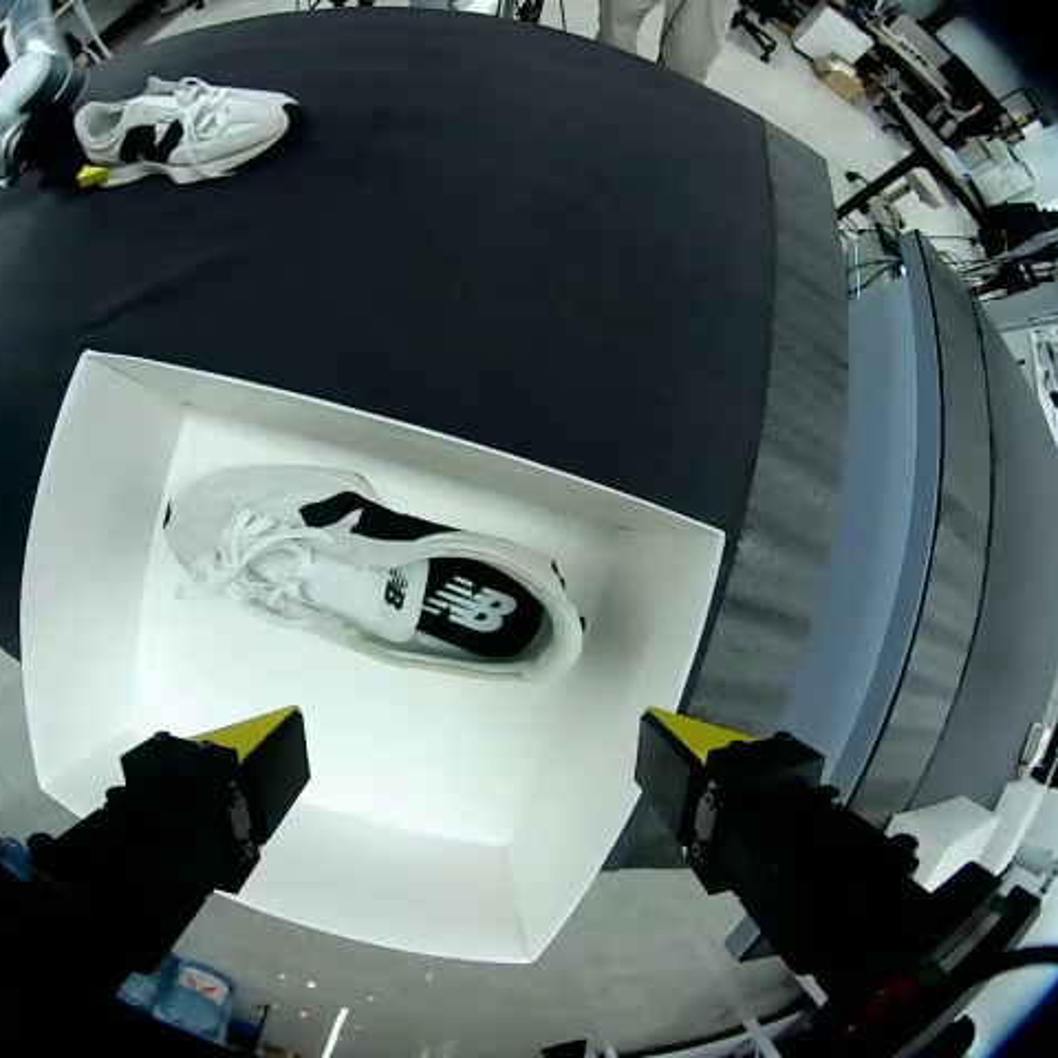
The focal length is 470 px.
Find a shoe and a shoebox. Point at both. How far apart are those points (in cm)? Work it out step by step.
Shoe: at (294, 541), depth: about 25.7 cm
Shoebox: at (466, 803), depth: about 34.9 cm
Difference across the image: about 24.2 cm
Depth difference = 34.9 - 25.7 = 9.2 cm
Straight-line distance = sqrt(difference across the image^2 + depth difference^2) = sqrt(24.2^2 + 9.2^2) = 25.9 cm
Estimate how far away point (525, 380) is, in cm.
34.4
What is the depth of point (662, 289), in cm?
35.0
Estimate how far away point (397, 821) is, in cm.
34.5
